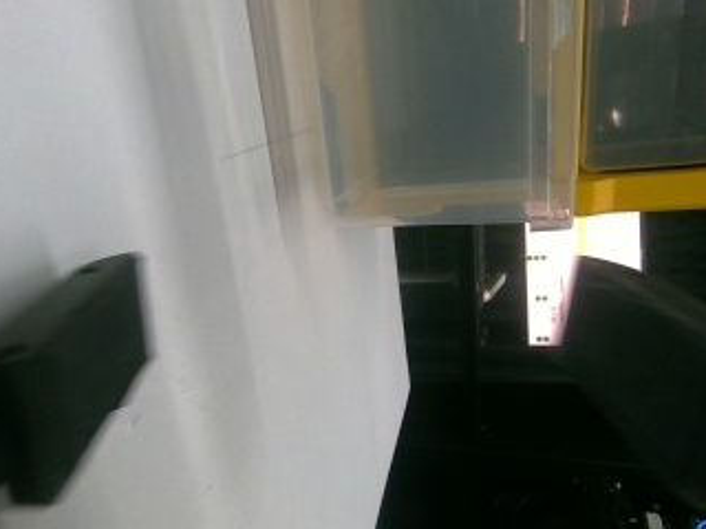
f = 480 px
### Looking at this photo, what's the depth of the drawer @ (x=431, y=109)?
about 9.4 inches

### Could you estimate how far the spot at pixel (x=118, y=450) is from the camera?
about 4.2 inches

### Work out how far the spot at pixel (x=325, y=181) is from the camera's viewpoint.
about 10.0 inches

